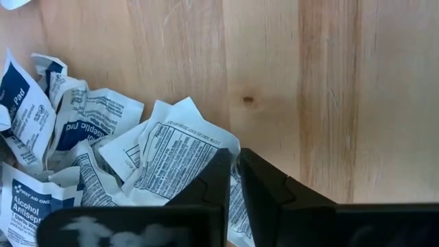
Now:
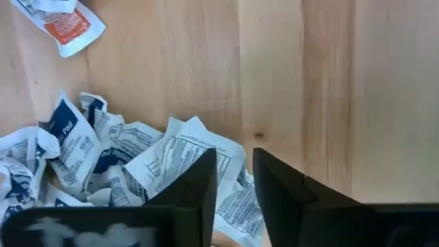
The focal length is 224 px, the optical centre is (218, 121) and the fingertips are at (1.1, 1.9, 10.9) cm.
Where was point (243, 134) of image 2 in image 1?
[230, 100]
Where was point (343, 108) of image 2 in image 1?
[348, 66]
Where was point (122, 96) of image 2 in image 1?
[85, 59]
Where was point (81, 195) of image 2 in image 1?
[41, 175]
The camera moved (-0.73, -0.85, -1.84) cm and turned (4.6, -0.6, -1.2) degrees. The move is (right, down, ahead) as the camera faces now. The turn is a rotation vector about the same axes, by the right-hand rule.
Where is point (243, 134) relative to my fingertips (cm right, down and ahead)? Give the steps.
Same point in image 1: (230, 100)
Lens distortion: small
Without the rotation = (230, 100) rotated by (-4.6, 0.6, 1.2) degrees = (233, 118)
Disparity in y = 118 - 134 = -16 px
Pixels from centre = 118 - 121 = -3 px
Depth = (focal length × move down - pixels from centre × move ahead) / disparity = (224 × (-0.85) - (-3) × (-1.84)) / (-16) = (-190.4 - 5.52) / (-16) = -195.92 / (-16) = 12.2 cm
Right of the camera = (x - centre x) × depth / focal length = (243 - 218) × 12.2 / 224 = 1.4 cm
Down from the camera = (y - centre y) × depth / focal length = (134 - 121) × 12.2 / 224 = 0.7 cm
Offset = (right, down, depth) - fingertips = (1.4, 0.7, 12.2) - (1.1, 1.9, 10.9) = (0.3, -1.2, 1.3) cm
Between the fingers? no
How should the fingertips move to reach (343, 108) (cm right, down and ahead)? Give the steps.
Same point in image 1: (348, 66)
Lens distortion: small
Without the rotation = (348, 66) rotated by (-4.6, 0.6, 1.2) degrees = (350, 87)
Disparity in y = 87 - 108 = -21 px
Pixels from centre = 87 - 121 = -34 px
Depth = (focal length × move down - pixels from centre × move ahead) / disparity = (224 × (-0.85) - (-34) × (-1.84)) / (-21) = (-190.4 - 62.56) / (-21) = -252.96 / (-21) = 12.0 cm
Right of the camera = (x - centre x) × depth / focal length = (343 - 218) × 12.0 / 224 = 6.7 cm
Down from the camera = (y - centre y) × depth / focal length = (108 - 121) × 12.0 / 224 = -0.7 cm
Offset = (right, down, depth) - fingertips = (6.7, -0.7, 12.0) - (1.1, 1.9, 10.9) = (5.6, -2.6, 1.1) cm
Between the fingers? no
